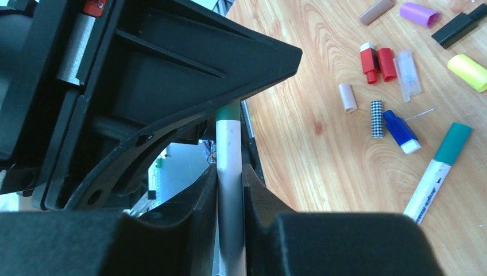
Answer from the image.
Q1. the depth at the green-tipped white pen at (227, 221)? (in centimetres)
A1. Roughly 11.3 cm from the viewpoint.

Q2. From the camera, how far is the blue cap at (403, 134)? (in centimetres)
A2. Roughly 20.7 cm from the viewpoint.

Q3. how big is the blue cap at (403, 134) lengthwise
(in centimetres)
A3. 4.1 cm or so.

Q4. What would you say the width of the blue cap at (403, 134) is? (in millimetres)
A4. Looks like 14 mm.

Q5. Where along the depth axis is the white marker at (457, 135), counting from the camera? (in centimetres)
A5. Roughly 17.9 cm.

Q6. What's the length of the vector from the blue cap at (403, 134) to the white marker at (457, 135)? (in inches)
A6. approx 1.4 in

